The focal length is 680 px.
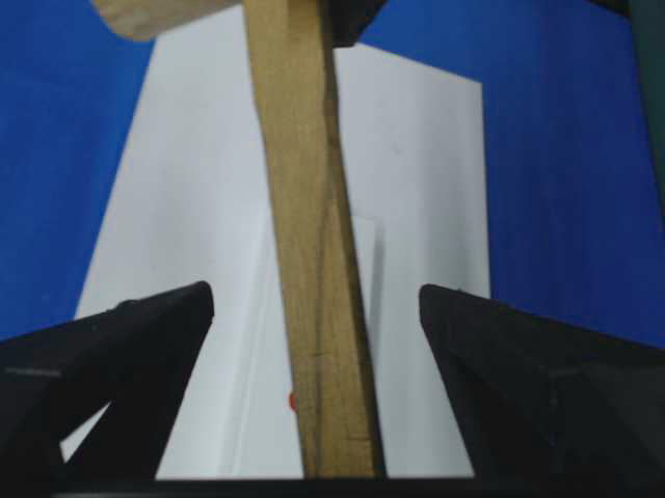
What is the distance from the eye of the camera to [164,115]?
0.408 m

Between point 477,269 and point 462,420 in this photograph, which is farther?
point 477,269

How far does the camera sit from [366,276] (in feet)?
1.253

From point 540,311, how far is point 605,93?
0.761ft

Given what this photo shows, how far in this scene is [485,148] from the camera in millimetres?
486

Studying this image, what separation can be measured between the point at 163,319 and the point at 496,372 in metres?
0.059

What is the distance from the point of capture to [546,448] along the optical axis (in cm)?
12.0

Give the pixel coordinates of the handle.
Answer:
(311, 259)

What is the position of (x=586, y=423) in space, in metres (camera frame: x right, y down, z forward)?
(0.031, 0.020, 0.080)

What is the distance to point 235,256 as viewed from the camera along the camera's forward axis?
37.8 centimetres

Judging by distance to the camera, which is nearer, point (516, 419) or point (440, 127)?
point (516, 419)

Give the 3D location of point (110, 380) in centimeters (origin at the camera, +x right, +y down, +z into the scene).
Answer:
(-3.2, 1.8, 9.8)

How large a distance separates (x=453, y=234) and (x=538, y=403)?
0.349 meters

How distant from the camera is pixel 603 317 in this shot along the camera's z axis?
447 millimetres

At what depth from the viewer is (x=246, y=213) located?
1.293ft

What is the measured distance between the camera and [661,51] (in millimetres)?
558

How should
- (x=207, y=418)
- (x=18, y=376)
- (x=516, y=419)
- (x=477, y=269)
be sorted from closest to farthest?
(x=18, y=376) < (x=516, y=419) < (x=207, y=418) < (x=477, y=269)

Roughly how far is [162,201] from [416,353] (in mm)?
168
